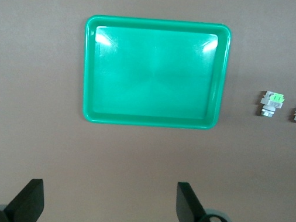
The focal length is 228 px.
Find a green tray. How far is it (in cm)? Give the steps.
Position in the image: (155, 71)
Opposite edges: (84, 68), (225, 78)
Apparent size = sqrt((225 - 84)**2 + (78 - 68)**2) = 141 px
Physical size ~ 34.0 cm
Distance = focal length * physical size / apparent size = 228 * 34.0 / 141 = 55.0 cm
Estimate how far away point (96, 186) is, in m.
0.634
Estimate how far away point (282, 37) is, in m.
0.545
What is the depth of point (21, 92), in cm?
56.7
